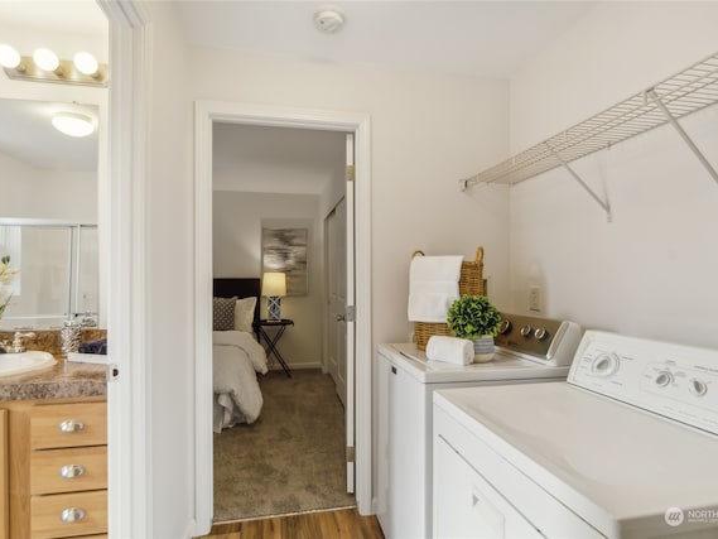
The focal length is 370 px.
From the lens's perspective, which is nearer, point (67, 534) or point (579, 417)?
point (579, 417)

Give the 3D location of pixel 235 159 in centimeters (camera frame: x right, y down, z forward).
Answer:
(-127, -113, 382)

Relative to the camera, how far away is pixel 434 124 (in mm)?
2068

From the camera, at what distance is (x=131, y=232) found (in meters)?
1.17

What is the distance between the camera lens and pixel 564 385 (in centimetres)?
129

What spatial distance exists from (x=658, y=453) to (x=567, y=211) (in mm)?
1181

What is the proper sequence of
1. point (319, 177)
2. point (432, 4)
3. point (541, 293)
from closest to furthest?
point (432, 4)
point (541, 293)
point (319, 177)

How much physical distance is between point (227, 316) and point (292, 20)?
3148 millimetres

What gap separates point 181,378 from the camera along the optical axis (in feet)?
5.39

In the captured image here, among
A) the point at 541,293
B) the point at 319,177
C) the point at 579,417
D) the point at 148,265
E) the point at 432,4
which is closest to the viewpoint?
the point at 579,417

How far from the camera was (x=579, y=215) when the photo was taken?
1654 millimetres

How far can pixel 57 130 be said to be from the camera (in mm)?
1798

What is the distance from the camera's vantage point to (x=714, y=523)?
2.03 feet

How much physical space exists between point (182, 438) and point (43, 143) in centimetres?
157

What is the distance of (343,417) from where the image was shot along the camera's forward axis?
128 inches

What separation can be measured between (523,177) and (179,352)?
6.21ft

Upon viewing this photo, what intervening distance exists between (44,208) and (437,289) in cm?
194

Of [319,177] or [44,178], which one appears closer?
[44,178]

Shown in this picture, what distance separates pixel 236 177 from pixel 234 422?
2.80 meters

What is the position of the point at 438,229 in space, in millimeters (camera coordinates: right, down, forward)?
(437, -223, 2066)

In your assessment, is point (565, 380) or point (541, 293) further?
point (541, 293)

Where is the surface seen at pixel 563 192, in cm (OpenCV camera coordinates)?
(95, -36, 175)

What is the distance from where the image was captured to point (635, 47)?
1.40 m
